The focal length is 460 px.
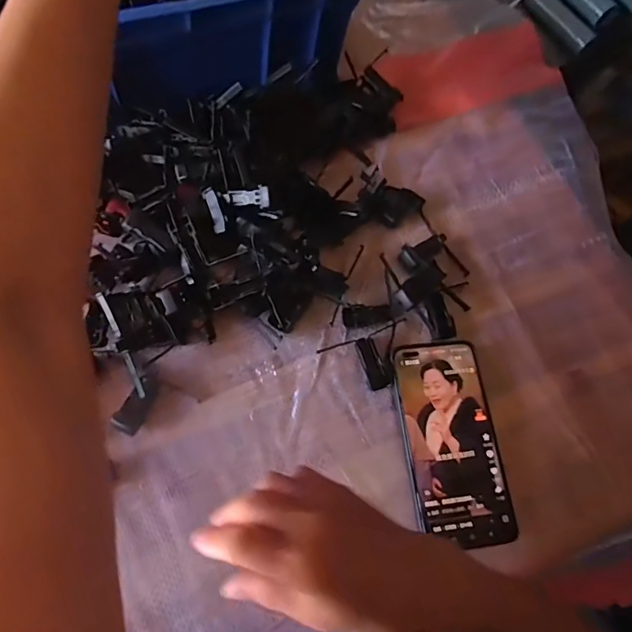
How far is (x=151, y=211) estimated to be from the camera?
39.7 centimetres

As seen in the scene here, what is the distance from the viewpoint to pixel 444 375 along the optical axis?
1.300 ft

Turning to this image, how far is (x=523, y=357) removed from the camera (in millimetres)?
427

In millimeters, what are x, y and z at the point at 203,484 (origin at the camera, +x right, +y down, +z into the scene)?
(-87, 131, 354)

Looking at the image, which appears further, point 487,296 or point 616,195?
point 616,195

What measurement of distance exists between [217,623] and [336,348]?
0.22 metres

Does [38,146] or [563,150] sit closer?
[38,146]

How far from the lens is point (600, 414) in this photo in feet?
1.36

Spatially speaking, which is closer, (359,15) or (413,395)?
(413,395)

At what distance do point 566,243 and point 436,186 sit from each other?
14.5 cm

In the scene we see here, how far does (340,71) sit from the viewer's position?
0.51 meters

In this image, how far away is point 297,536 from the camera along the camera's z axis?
24.6cm

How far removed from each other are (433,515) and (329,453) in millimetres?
93

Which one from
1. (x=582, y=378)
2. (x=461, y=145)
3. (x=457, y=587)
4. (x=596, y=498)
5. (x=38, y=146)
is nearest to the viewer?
(x=38, y=146)

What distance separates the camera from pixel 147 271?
1.324 feet

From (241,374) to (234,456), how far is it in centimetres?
6.7

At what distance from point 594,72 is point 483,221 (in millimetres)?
674

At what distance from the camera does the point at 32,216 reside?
197 mm

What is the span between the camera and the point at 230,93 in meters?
0.42

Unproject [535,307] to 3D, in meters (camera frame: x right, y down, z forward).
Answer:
(0.215, -0.008, 0.448)

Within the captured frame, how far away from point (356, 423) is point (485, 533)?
129 millimetres

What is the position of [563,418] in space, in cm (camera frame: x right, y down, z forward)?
(22.0, 9.1, 40.5)

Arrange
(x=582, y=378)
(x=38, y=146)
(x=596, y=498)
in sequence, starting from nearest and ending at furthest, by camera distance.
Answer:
(x=38, y=146), (x=596, y=498), (x=582, y=378)
